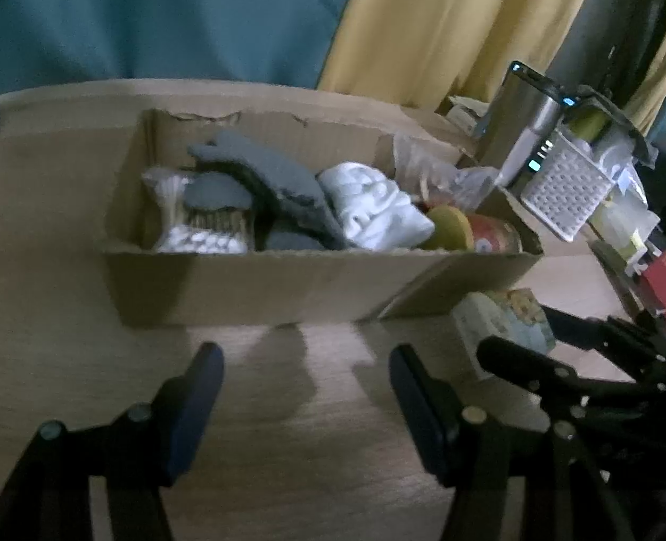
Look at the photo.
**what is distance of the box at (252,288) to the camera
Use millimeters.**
137 millimeters

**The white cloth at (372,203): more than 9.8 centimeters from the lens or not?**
Yep

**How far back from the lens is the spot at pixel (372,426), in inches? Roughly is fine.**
6 inches

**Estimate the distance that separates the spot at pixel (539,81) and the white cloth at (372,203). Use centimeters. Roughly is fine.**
33 centimeters

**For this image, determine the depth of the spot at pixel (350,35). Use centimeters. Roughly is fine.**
38 centimeters

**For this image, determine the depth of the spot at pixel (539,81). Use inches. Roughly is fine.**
12 inches

